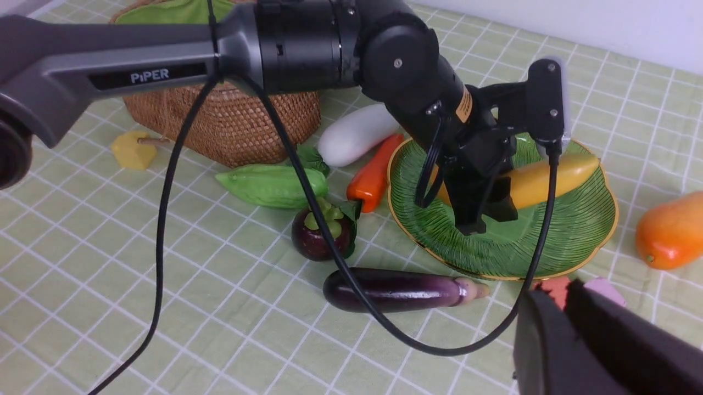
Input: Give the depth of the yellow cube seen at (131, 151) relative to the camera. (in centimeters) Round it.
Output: 62cm
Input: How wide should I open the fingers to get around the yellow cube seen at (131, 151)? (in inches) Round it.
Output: 2in
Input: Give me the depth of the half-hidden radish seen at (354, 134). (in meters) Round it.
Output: 0.61m
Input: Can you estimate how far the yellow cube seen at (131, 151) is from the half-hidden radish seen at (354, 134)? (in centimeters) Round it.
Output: 28cm
